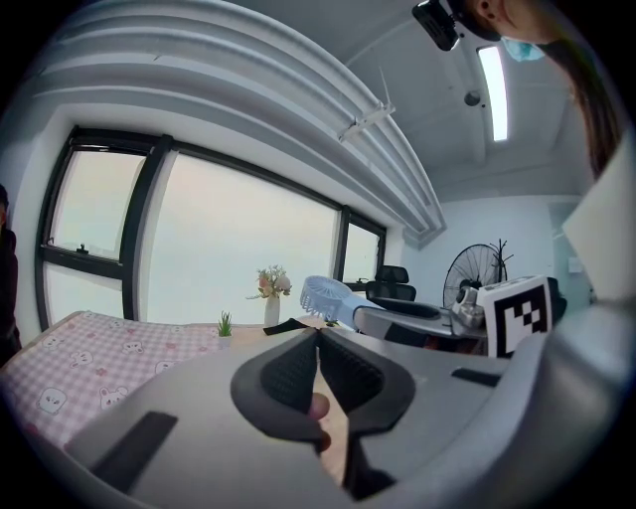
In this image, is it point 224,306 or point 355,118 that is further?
point 224,306

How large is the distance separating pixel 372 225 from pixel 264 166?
1449 millimetres

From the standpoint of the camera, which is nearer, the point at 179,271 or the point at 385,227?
the point at 179,271

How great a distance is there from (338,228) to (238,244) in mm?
1003

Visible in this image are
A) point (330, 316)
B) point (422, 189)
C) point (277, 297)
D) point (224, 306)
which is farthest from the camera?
point (422, 189)

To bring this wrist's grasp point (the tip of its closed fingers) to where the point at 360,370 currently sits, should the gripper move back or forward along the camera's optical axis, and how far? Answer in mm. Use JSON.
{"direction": "back", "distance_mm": 45}

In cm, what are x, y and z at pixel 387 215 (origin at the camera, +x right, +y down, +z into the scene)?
(80.6, -46.4, 164.8)

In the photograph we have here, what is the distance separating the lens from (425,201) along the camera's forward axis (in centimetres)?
162.9

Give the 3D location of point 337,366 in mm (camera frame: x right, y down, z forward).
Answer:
(12, 72, 83)

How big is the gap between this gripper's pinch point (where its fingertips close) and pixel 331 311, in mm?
72

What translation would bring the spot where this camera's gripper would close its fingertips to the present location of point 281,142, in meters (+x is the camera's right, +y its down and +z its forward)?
(-0.251, -0.793, 0.732)

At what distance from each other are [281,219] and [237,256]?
0.48m

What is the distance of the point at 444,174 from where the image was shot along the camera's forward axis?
2.21 metres

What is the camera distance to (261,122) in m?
0.75

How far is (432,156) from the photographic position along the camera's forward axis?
208.8 centimetres

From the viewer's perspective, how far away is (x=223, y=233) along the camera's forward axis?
3.153ft

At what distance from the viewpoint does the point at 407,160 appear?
3.267ft

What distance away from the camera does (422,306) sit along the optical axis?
0.17 m

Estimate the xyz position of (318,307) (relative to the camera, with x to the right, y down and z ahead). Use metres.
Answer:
(0.000, 0.067, 0.184)

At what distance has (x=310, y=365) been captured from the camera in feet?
0.30

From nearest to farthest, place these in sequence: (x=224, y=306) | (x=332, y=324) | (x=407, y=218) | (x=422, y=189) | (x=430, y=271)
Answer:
(x=332, y=324)
(x=224, y=306)
(x=422, y=189)
(x=407, y=218)
(x=430, y=271)

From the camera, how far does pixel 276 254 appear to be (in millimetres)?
1219

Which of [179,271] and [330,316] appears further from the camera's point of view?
[179,271]

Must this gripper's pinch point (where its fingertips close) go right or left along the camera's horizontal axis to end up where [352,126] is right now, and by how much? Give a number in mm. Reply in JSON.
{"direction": "right", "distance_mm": 210}

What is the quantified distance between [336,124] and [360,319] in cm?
112.0

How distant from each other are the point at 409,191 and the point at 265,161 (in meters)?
1.45

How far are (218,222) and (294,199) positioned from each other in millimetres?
676
